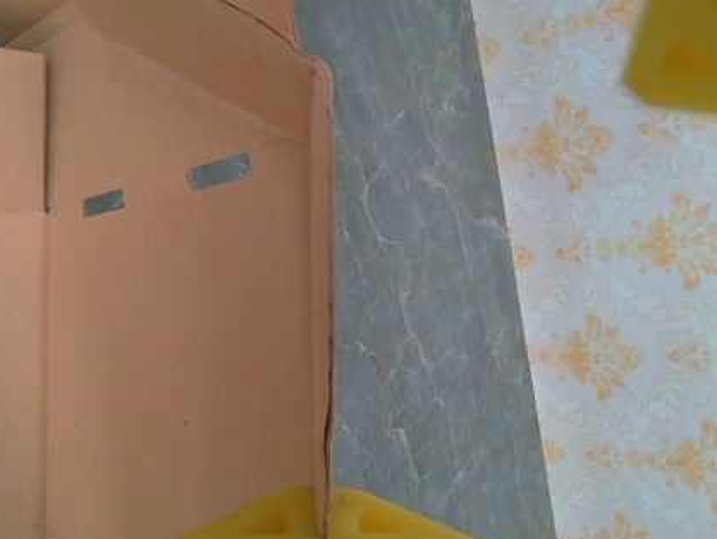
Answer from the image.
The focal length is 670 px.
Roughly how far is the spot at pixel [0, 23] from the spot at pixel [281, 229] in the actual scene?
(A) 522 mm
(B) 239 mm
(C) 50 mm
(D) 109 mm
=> (D)
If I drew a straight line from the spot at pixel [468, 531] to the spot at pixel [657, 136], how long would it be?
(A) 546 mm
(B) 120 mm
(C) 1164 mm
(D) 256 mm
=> (D)
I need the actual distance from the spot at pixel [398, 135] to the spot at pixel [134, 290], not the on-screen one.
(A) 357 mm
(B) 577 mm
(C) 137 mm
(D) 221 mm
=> (D)
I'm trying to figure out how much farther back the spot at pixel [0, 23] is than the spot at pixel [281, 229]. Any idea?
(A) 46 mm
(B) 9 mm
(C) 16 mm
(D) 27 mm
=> (A)
